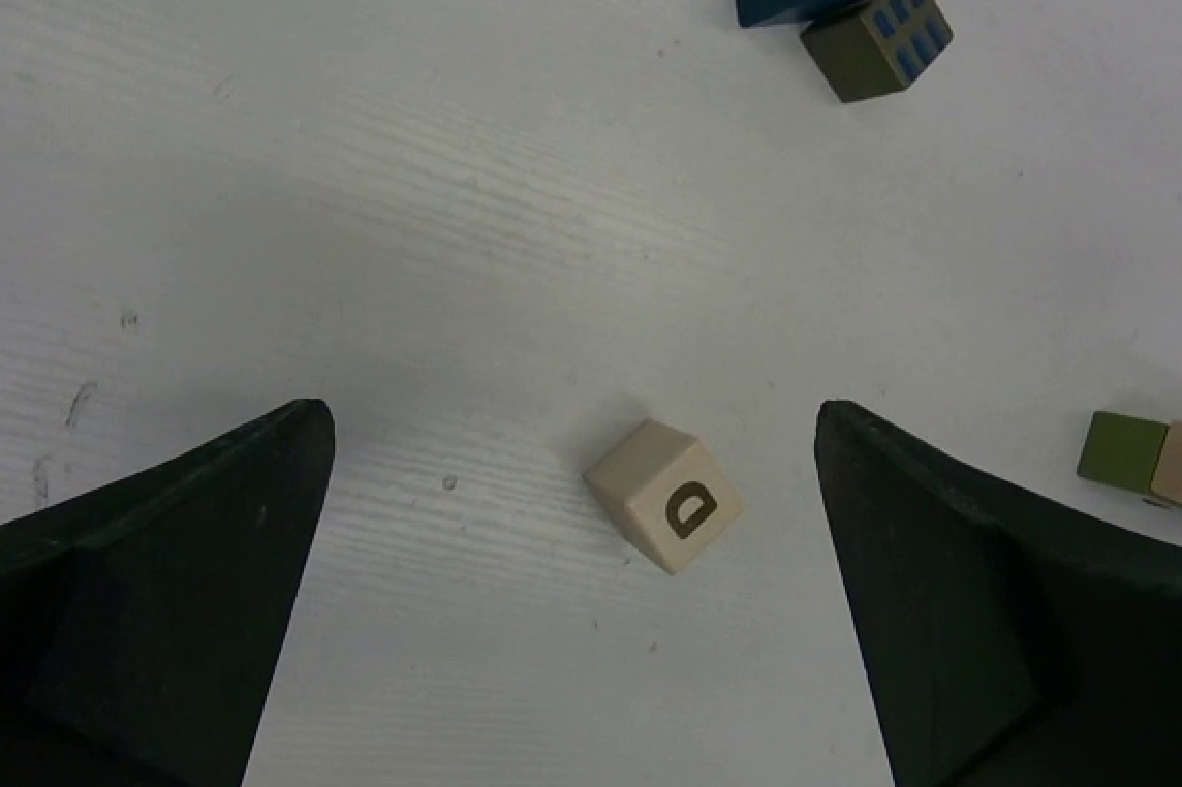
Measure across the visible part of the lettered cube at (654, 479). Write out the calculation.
Physical size ≈ 4.0 cm
Edge pixels: (622, 442), (709, 544)
Size in the image = √((709 - 622)² + (544 - 442)²) = 134 px
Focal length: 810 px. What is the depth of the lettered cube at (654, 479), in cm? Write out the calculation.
Depth = focal length · physical size / size in the image = 810 · 4.0 / 134 = 24.2 cm
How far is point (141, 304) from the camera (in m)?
0.20
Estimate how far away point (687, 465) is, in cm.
23.0
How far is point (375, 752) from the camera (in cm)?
23.1
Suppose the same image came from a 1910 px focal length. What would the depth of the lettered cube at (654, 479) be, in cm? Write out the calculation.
Depth = focal length · physical size / size in the image = 1910 · 4.0 / 134 = 57.0 cm
